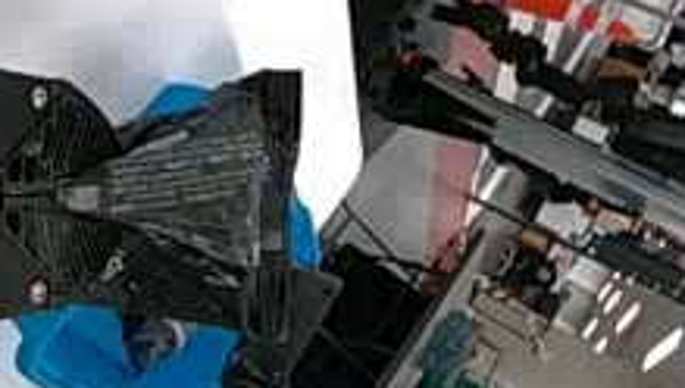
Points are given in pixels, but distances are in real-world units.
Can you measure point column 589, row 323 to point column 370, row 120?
7.260 m
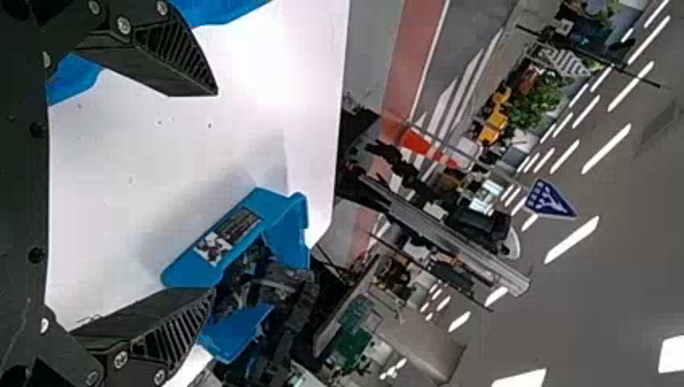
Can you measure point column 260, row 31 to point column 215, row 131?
0.120 m
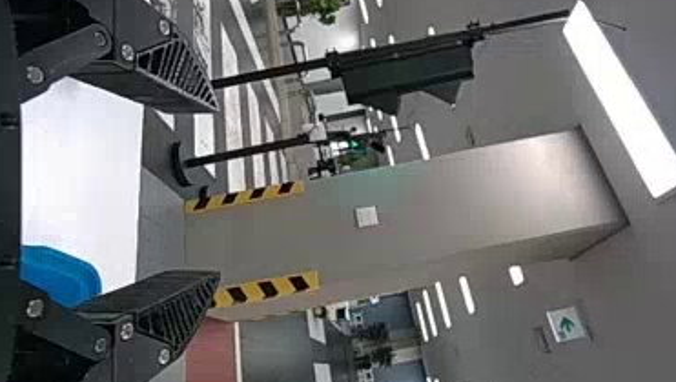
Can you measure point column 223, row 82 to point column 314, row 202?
0.931 m
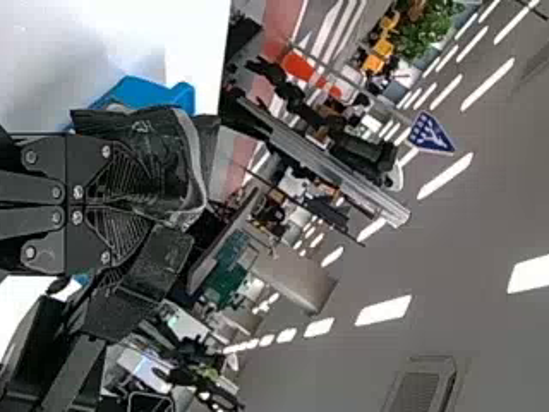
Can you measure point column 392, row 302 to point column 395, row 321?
0.415 m
